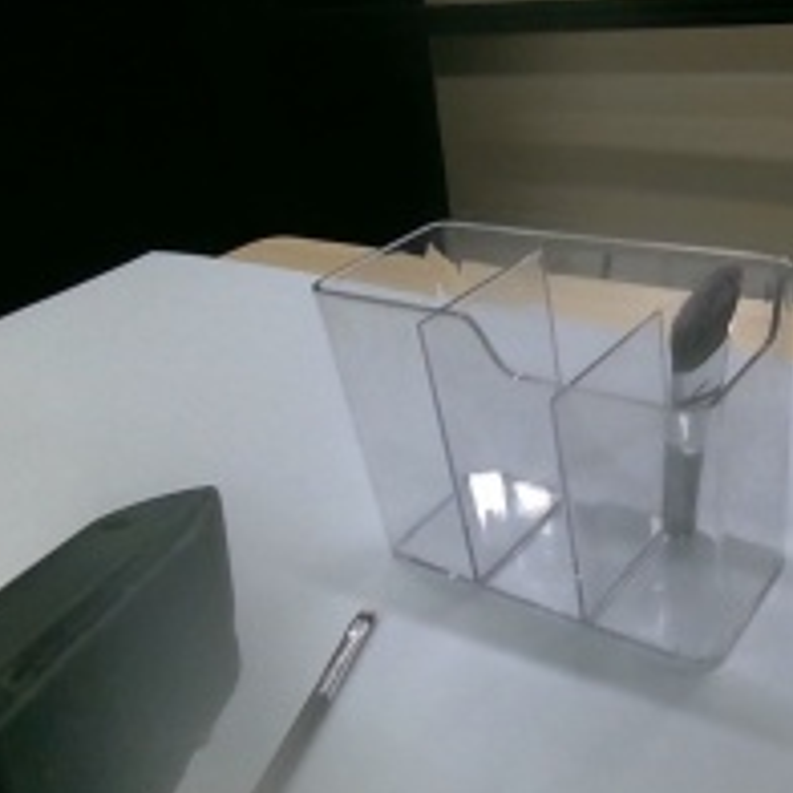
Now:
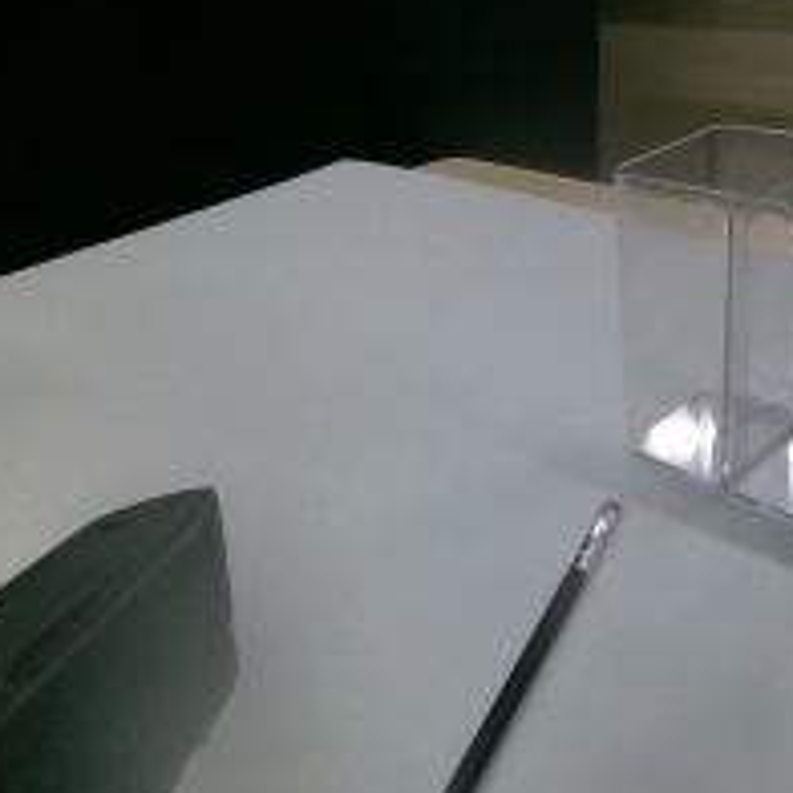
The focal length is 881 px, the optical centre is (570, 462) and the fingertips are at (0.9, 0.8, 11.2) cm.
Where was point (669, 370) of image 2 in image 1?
[408, 475]
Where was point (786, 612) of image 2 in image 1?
[528, 713]
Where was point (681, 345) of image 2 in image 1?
[410, 451]
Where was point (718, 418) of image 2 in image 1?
[460, 518]
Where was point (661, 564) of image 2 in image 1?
[408, 673]
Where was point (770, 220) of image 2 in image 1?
[457, 328]
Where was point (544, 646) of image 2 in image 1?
[282, 775]
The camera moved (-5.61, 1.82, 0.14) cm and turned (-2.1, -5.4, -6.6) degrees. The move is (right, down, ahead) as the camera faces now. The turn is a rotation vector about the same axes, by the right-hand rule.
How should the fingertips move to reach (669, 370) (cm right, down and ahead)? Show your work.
Same point in image 1: (408, 475)
Lens distortion: small
Without the rotation = (408, 475) rotated by (2.1, 5.4, 6.6) degrees = (494, 429)
Disparity in x = 494 - 669 = -175 px
Pixels from centre = 494 - 570 = -76 px
Depth = (focal length * move right - pixels from centre * move ahead) / disparity = (881 * (-5.61) - (-76) * 0.14) / (-175) = (-4942.41 - (-10.64)) / (-175) = -4931.77 / (-175) = 28.2 cm
Right of the camera = (x - centre x) * depth / focal length = (669 - 570) * 28.2 / 881 = 3.2 cm
Down from the camera = (y - centre y) * depth / focal length = (370 - 462) * 28.2 / 881 = -2.9 cm
Offset = (right, down, depth) - fingertips = (3.2, -2.9, 28.2) - (0.9, 0.8, 11.2) = (2.3, -3.7, 17.0) cm
Between the fingers? no
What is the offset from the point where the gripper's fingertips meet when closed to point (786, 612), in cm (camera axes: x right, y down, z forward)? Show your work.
Same point in image 1: (528, 713)
Lens distortion: small
Without the rotation = (528, 713) rotated by (2.1, 5.4, 6.6) degrees = (584, 676)
Disparity in x = 584 - 786 = -202 px
Pixels from centre = 584 - 570 = 14 px
Depth = (focal length * move right - pixels from centre * move ahead) / disparity = (881 * (-5.61) - 14 * 0.14) / (-202) = (-4942.41 - 1.96) / (-202) = -4944.37 / (-202) = 24.5 cm
Right of the camera = (x - centre x) * depth / focal length = (786 - 570) * 24.5 / 881 = 6.0 cm
Down from the camera = (y - centre y) * depth / focal length = (612 - 462) * 24.5 / 881 = 4.2 cm
Offset = (right, down, depth) - fingertips = (6.0, 4.2, 24.5) - (0.9, 0.8, 11.2) = (5.1, 3.4, 13.3) cm
Between the fingers? no
